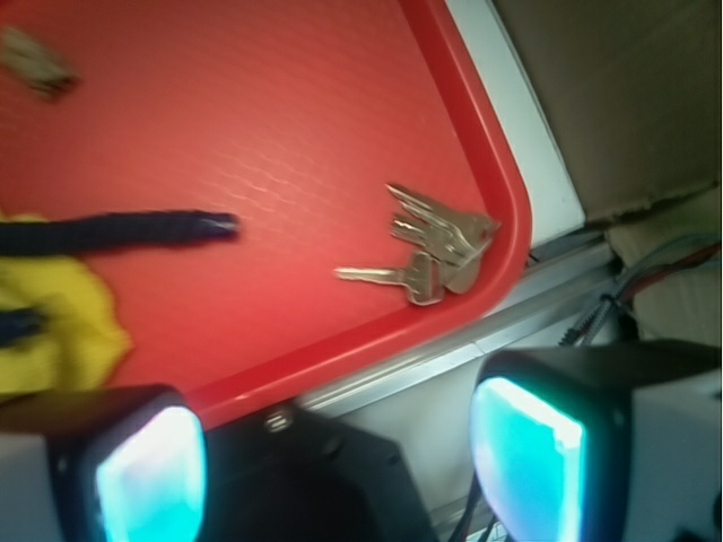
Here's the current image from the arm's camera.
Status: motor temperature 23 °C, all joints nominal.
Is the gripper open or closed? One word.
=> Open
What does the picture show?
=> A red tray holds several metal keys, a dark cord-like object and something yellow, with two glowing gripper fingers at the bottom of the view.
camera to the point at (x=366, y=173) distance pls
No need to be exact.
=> The camera's distance to the point at (x=366, y=173) comes out to 21 cm.
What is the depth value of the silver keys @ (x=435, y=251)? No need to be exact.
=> The silver keys @ (x=435, y=251) sit 20 cm from the camera.
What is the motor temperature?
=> The motor temperature is 23 °C.
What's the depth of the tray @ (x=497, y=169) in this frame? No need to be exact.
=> The tray @ (x=497, y=169) appears at a camera distance of 19 cm.
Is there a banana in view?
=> No, there isn't.
